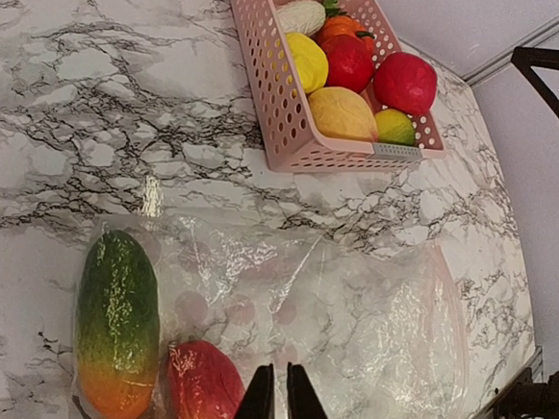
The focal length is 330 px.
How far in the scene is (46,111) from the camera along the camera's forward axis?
8.54 inches

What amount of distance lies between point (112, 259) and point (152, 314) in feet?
0.133

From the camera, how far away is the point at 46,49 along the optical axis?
0.228m

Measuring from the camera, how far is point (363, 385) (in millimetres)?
291

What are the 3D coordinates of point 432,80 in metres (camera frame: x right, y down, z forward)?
(0.170, -0.143, 0.315)

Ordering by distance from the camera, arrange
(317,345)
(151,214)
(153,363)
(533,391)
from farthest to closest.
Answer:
1. (533,391)
2. (317,345)
3. (151,214)
4. (153,363)

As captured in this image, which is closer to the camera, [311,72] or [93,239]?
[93,239]

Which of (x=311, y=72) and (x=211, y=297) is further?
(x=311, y=72)

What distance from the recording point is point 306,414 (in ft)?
0.212

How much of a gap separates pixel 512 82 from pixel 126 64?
2.875 feet

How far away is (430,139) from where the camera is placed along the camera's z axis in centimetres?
36.1

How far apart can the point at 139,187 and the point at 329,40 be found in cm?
26.4

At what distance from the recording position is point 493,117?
0.716 m

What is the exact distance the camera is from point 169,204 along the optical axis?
25.3 cm

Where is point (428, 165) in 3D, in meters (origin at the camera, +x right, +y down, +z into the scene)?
(0.233, -0.068, 0.469)

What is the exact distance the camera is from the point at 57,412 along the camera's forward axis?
16.0 cm

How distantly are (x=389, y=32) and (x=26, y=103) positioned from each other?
438 mm

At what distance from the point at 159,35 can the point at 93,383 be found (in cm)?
32.2

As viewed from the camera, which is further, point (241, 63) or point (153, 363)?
point (241, 63)

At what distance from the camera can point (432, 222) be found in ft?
1.405

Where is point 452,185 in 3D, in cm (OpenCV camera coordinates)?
(29.1, -3.9, 49.3)

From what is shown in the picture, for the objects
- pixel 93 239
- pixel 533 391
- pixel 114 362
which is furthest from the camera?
pixel 533 391

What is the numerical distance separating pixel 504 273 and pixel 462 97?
0.420 m
